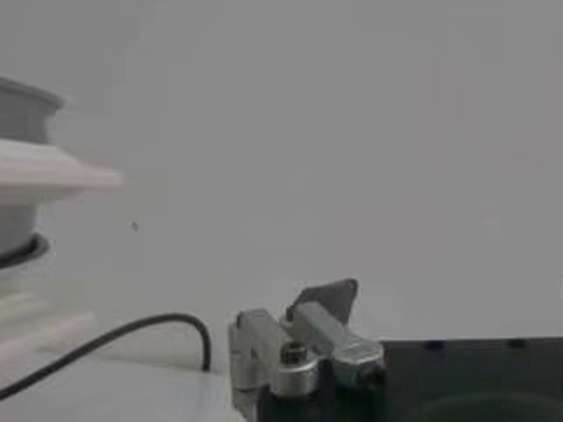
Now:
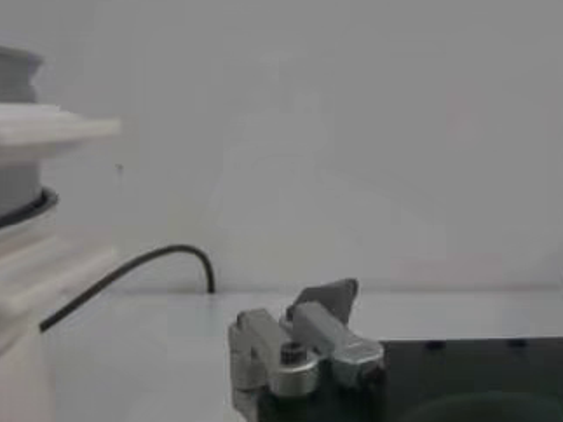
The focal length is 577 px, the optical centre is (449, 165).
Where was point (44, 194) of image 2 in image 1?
[34, 241]
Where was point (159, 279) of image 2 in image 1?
[152, 350]
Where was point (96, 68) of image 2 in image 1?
[134, 123]
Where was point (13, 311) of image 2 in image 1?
out of view
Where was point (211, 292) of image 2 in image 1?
[206, 369]
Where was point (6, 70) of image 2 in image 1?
[17, 106]
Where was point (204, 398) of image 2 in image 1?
out of view
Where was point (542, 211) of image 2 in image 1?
out of view
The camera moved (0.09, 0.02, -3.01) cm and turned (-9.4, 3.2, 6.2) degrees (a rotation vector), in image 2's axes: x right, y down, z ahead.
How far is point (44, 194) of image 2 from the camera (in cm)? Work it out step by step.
In image 1: (34, 241)
Lens distortion: too large to triangulate
Estimated depth ≈ 28.3 cm
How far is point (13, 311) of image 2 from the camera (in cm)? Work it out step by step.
In image 1: out of view, so can't triangulate
Estimated depth ≈ 19.4 cm
